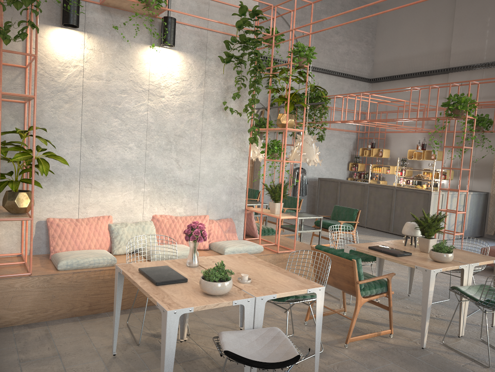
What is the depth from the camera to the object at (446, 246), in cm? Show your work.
Edge pixels: (434, 247), (455, 247)
True size across the line of sight ≈ 26.6 cm
Size in pixels = 455 − 434 = 21 px
Focal length ≈ 430 px
Distance = focal length × true size / size in pixels = 430 × 26.6 / 21 = 544.7 cm
